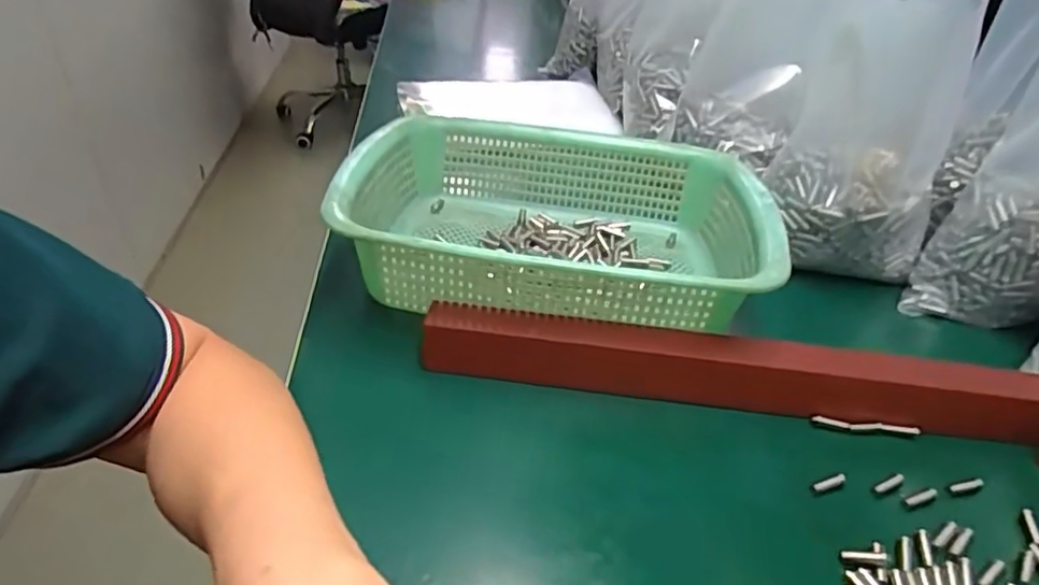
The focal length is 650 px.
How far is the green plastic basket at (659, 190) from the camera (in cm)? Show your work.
Edges: (320, 211), (789, 243)
Real span ≈ 35.5 cm
Apparent span = √((789 - 320)² + (243 - 211)²) = 470 px
Distance from the camera = focal length × real span / apparent span = 650 × 35.5 / 470 = 49.1 cm
